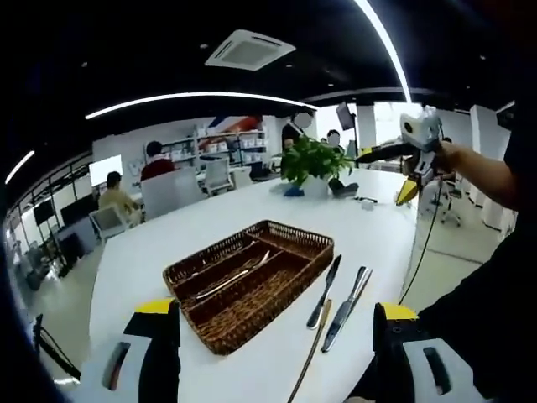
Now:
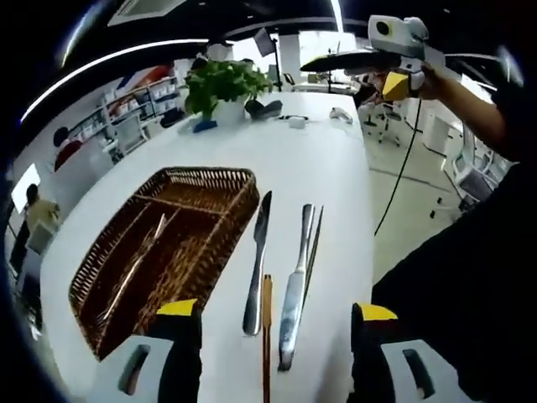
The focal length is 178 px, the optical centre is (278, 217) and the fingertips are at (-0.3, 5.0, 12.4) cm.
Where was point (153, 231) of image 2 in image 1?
[257, 259]
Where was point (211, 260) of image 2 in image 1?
[297, 285]
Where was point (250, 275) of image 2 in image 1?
[319, 299]
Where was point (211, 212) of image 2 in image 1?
[304, 257]
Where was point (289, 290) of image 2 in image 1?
[340, 310]
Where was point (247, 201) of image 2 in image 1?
[326, 256]
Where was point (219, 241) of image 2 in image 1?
[305, 275]
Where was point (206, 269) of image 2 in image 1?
[293, 289]
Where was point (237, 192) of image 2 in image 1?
[321, 249]
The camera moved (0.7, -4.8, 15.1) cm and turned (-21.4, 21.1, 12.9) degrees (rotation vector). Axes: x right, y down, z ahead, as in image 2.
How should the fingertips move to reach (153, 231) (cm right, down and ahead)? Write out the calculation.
In image 1: (257, 259)
Lens distortion: too large to triangulate
Depth by eye ≈ 25.5 cm
Right of the camera ≈ -21.8 cm
Down from the camera ≈ 2.4 cm
From the fingertips = (right, down, depth) - fingertips = (-21.8, 2.4, 25.5) - (-0.3, 5.0, 12.4) = (-21.5, -2.6, 13.1) cm
If I closed now, would that point be between the fingertips? no
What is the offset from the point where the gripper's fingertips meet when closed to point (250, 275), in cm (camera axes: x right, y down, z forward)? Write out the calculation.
In image 1: (319, 299)
Lens distortion: too large to triangulate
Depth by eye ≈ 20.2 cm
Right of the camera ≈ -3.3 cm
Down from the camera ≈ 6.9 cm
From the fingertips = (right, down, depth) - fingertips = (-3.3, 6.9, 20.2) - (-0.3, 5.0, 12.4) = (-3.0, 1.9, 7.8) cm
If I closed now, would that point be between the fingertips? no
